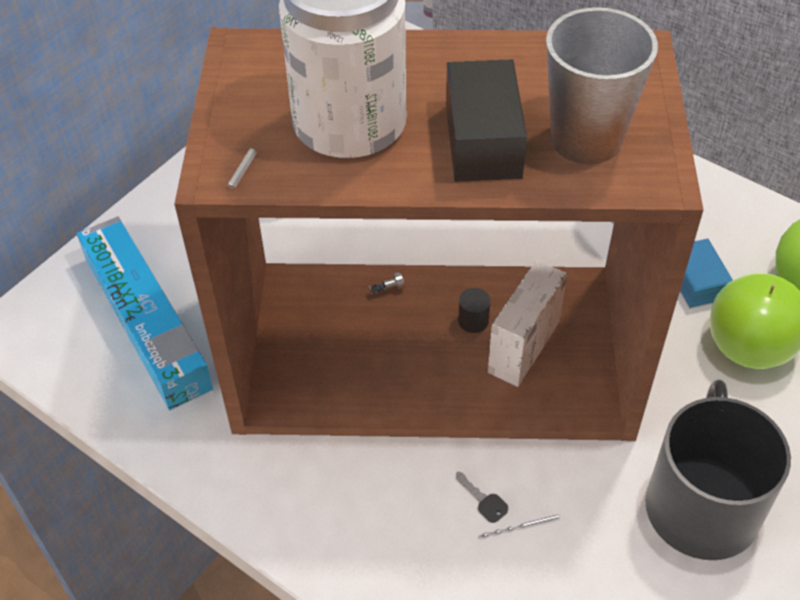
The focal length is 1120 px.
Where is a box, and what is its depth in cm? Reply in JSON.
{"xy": [526, 323], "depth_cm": 90.5}
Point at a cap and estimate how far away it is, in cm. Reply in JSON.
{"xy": [474, 310], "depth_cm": 96.4}
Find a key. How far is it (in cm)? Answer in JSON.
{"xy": [485, 501], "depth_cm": 89.4}
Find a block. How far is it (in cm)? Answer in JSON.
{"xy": [704, 275], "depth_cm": 100.4}
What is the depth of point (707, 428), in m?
0.879
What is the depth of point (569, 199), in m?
0.717
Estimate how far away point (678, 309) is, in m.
1.015
